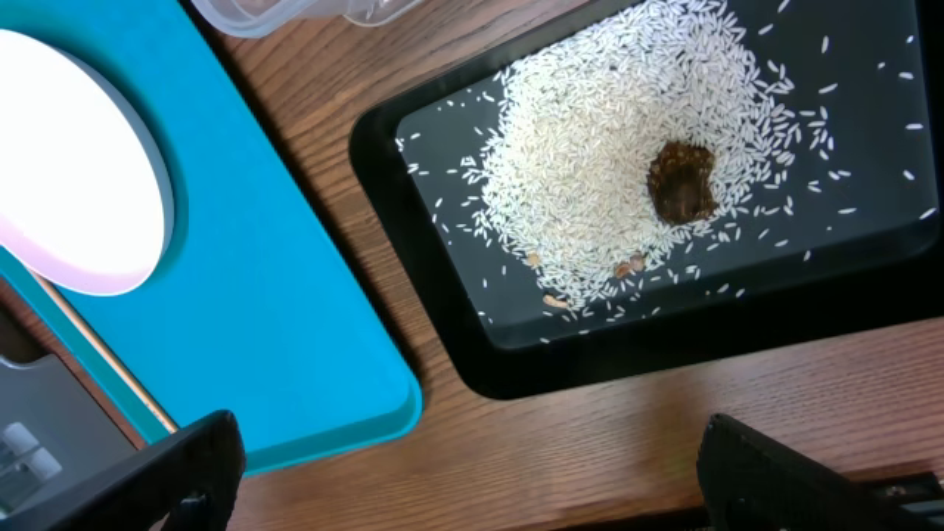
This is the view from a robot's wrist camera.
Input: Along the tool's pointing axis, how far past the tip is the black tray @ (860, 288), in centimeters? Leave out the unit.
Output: 15.2
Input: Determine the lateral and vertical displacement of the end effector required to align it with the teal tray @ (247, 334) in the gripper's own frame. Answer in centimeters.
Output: left by 17.8, then down by 13.8
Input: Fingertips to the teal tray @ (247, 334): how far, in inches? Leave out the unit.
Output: 13.2
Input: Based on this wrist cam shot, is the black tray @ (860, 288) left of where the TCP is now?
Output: no
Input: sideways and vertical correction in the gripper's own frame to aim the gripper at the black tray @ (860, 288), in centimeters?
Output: right by 20.6, then down by 4.5
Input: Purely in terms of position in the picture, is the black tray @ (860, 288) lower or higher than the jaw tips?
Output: higher
